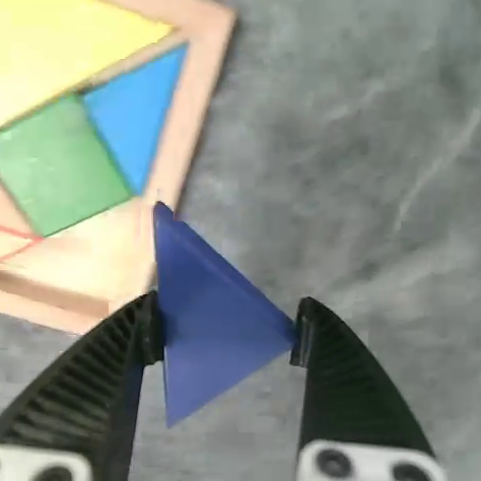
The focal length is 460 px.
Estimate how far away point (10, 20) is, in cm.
13.5
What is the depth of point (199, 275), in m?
0.12
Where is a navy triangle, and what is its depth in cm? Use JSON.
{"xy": [210, 310], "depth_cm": 12.3}
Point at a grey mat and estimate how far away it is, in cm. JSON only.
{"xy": [409, 147], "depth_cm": 15.1}
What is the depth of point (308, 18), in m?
0.14
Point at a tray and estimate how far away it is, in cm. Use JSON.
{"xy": [205, 107], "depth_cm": 14.3}
